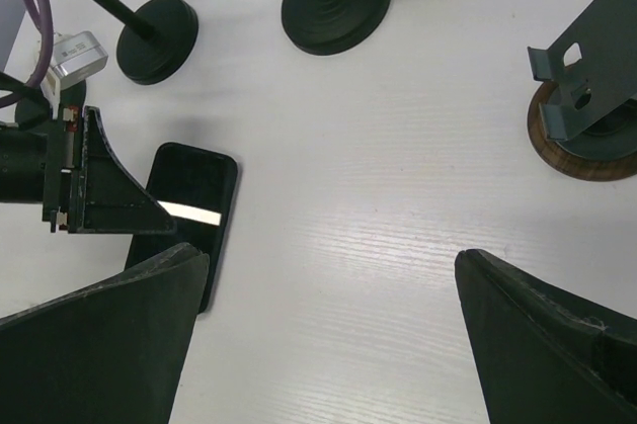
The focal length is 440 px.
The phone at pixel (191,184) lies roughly 12.4 inches from the fingertips.
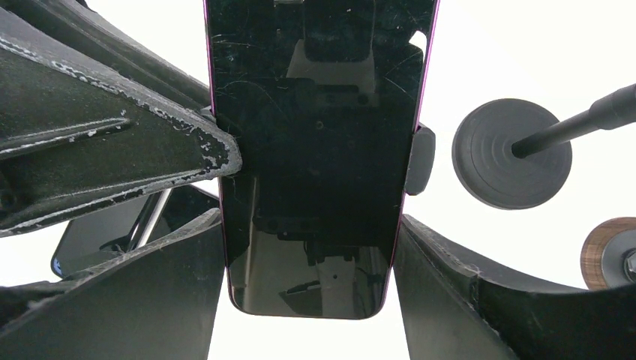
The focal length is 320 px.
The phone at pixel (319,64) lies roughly 2.8 inches from the fingertips.
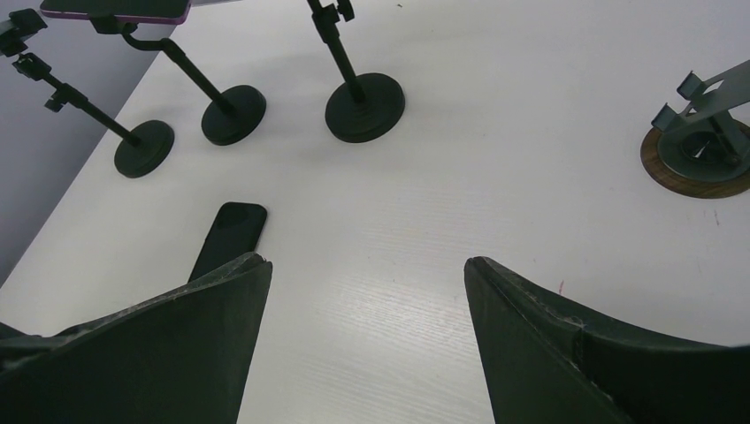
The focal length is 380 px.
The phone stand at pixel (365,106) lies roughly 15.3 inches from the fingertips.
